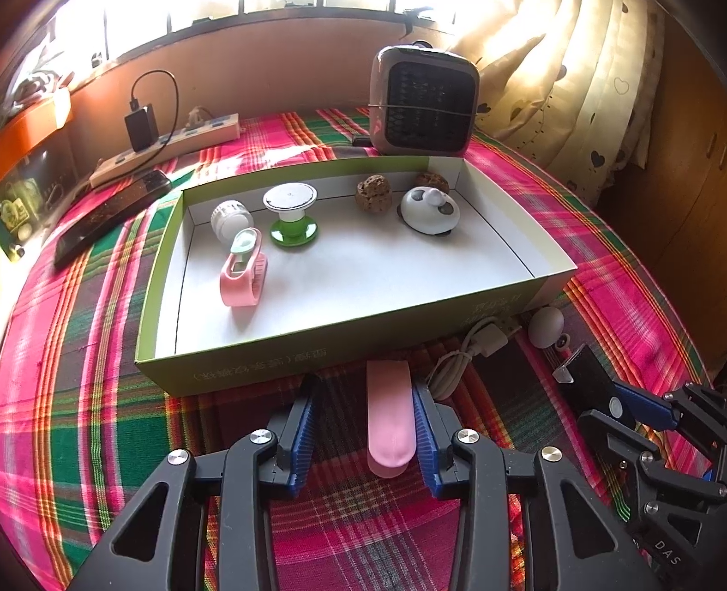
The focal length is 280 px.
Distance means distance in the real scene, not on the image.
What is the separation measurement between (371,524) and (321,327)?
3.30 inches

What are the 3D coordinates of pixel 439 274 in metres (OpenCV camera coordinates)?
(0.048, -0.014, 0.176)

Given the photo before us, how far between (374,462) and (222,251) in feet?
0.521

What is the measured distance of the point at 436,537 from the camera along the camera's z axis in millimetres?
83

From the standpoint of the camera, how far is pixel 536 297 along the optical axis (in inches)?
5.81

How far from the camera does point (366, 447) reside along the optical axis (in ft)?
0.359

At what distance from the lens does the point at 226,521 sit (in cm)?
4.2

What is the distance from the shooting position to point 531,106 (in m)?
0.423

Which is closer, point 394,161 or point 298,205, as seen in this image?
point 298,205

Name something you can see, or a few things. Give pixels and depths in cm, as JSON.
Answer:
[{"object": "green box", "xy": [252, 365], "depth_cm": 10.6}]

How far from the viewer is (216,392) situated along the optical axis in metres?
0.118

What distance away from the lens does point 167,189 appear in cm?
23.1

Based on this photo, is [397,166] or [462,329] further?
[397,166]

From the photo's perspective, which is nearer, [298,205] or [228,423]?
[228,423]

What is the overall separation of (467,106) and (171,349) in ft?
1.089

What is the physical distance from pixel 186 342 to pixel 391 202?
0.166 metres

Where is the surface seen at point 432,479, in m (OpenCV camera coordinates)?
(0.020, 0.051, 0.066)

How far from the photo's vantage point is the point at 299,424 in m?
0.083
